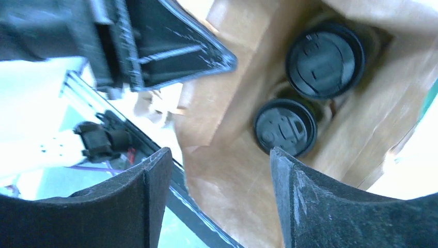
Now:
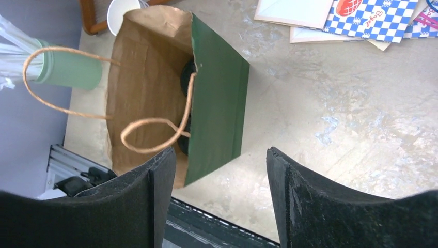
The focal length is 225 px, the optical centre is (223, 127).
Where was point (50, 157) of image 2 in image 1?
[65, 84]
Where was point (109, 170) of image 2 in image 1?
[126, 120]
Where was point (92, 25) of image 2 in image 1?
out of view
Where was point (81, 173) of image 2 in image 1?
[97, 113]
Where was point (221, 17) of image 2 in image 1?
out of view
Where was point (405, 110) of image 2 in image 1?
out of view
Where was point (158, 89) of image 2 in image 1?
hidden
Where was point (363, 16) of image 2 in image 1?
out of view
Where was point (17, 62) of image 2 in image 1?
out of view
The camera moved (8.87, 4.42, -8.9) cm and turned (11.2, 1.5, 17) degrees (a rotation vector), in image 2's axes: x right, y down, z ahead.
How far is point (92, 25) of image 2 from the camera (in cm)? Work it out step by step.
In image 1: out of view, so can't triangulate
Estimated depth ≈ 65.2 cm
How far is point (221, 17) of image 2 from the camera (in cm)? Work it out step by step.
In image 1: out of view, so can't triangulate
Estimated depth ≈ 52.3 cm
